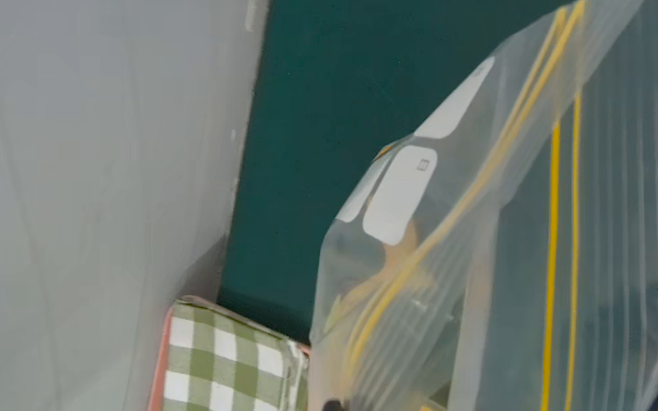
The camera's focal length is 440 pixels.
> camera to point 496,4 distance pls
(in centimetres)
Approximately 30.4 centimetres.
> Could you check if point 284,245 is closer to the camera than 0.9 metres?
yes
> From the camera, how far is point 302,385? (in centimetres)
Around 35.7 centimetres.
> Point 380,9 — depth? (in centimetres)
Approximately 35.4 centimetres.
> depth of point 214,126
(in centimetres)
About 44.7 centimetres from the camera.
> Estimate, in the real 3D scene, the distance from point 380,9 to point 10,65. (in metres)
Somewhere around 0.270 metres.
